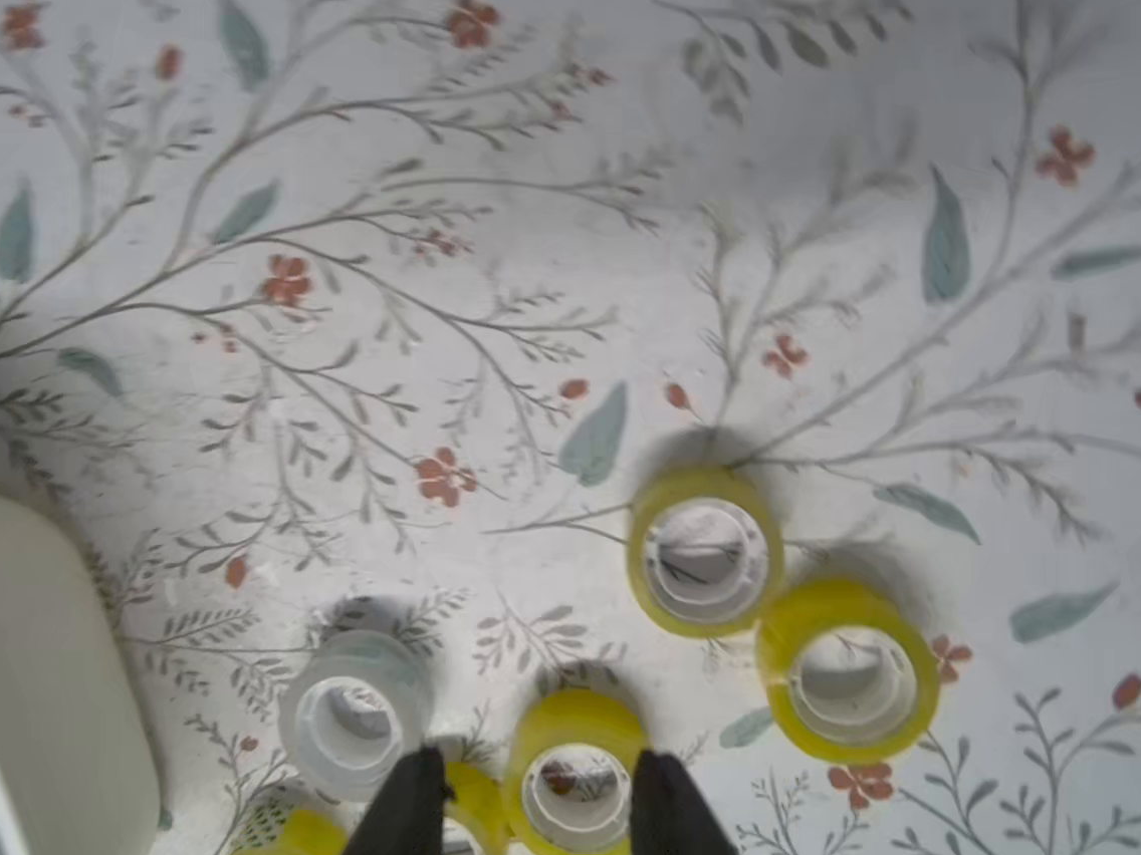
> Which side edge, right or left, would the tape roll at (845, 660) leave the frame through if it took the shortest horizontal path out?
right
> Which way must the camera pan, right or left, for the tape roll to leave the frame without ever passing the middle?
left
